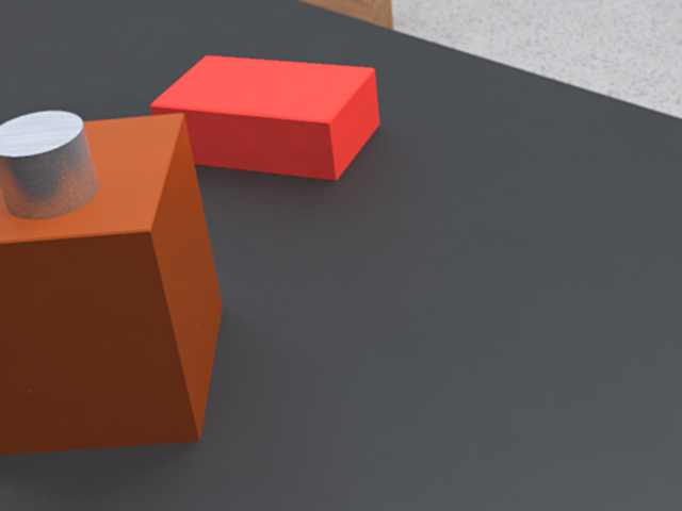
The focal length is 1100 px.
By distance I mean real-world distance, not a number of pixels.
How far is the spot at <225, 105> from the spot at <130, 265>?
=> roughly 16.1 centimeters
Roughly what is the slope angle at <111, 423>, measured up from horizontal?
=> roughly 90 deg
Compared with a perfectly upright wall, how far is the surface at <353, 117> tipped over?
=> roughly 0 deg
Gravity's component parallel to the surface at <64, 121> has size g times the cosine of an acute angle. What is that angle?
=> roughly 90 deg
